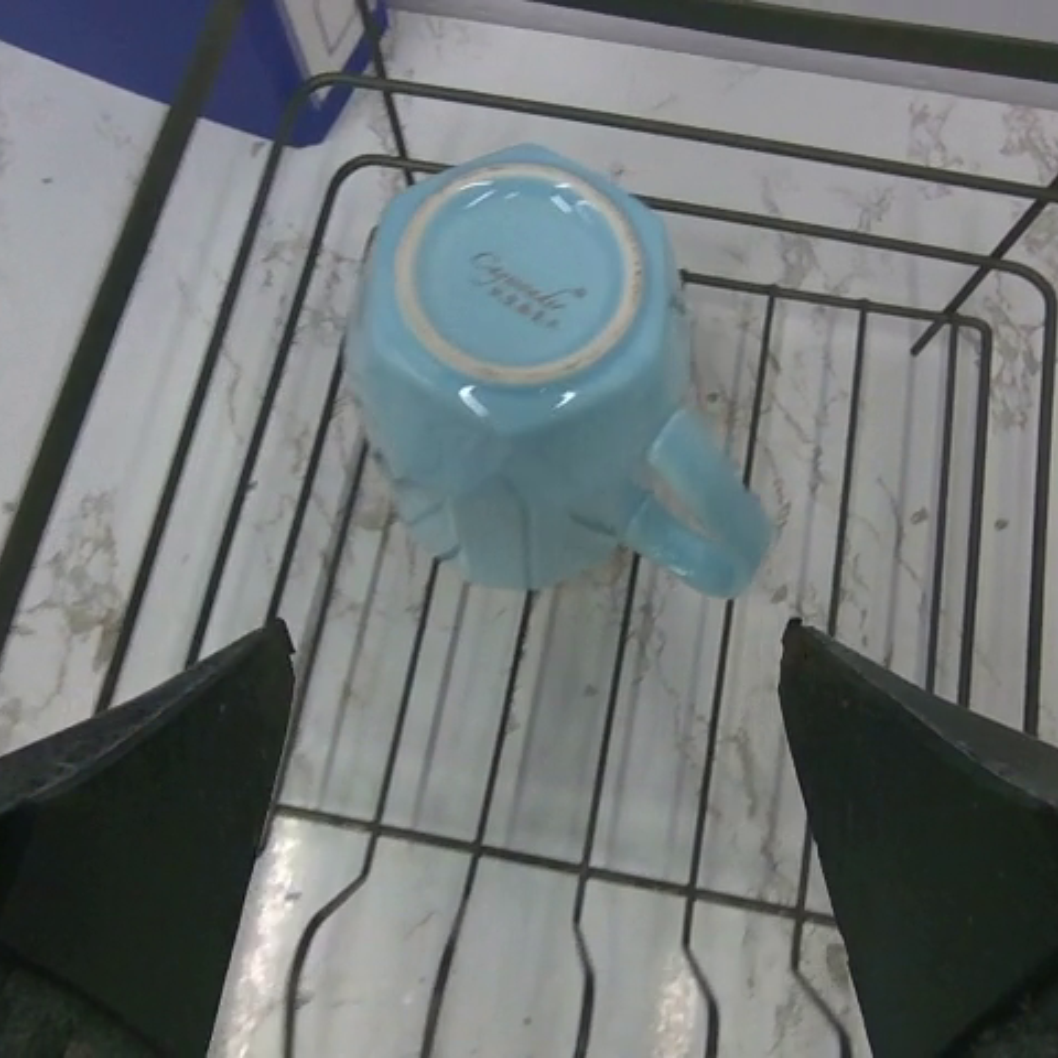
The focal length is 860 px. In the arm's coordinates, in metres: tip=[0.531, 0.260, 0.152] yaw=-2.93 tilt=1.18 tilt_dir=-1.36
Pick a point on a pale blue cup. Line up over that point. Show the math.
Pale blue cup: pixel (521, 331)
Where the gripper would land: (542, 725)
Error right in the image ≈ -0.002 m
Error up in the image ≈ 0.059 m
Image right, in the arm's axes = (cos(yaw), sin(yaw)) = (cos(-2.93), sin(-2.93)) = (-0.978, -0.210)
Image up, in the arm's axes = (-sin(yaw), cos(yaw)) = (0.210, -0.978)
Move = error right × image right + error up × image up = -0.002 × (-0.978, -0.210) + 0.059 × (0.210, -0.978) = (0.014, -0.057) m
Goal = tip + move = (0.531, 0.260) + (0.014, -0.057) = (0.545, 0.203) m
Length of the move = √(0.014² + (-0.057)²) = 0.059 m
Lined up before the move (within 0.02 m)? 0.059 ≥ 0.02, so no
